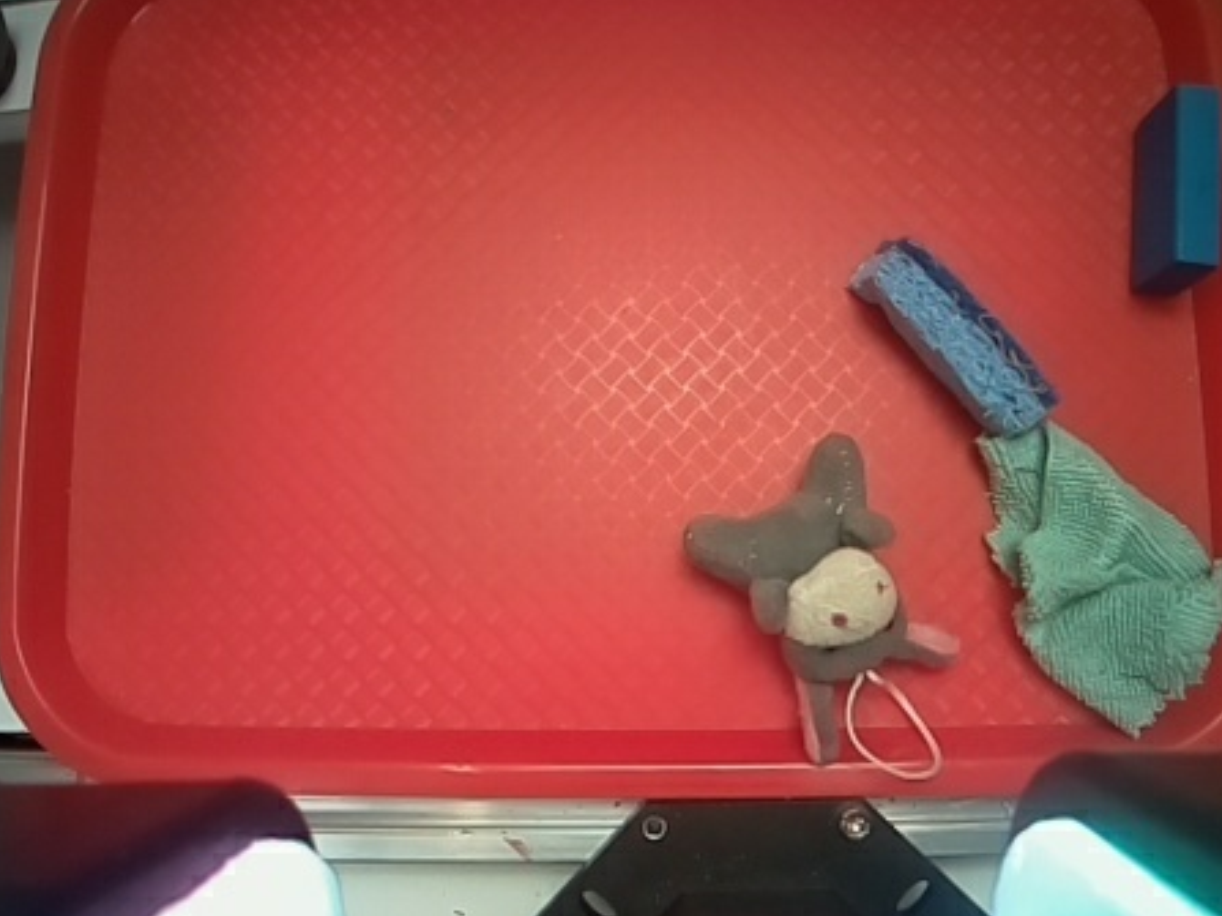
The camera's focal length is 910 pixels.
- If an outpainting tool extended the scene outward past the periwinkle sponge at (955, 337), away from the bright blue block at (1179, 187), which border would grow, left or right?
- Left.
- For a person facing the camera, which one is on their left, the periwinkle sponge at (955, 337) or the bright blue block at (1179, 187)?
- The bright blue block.
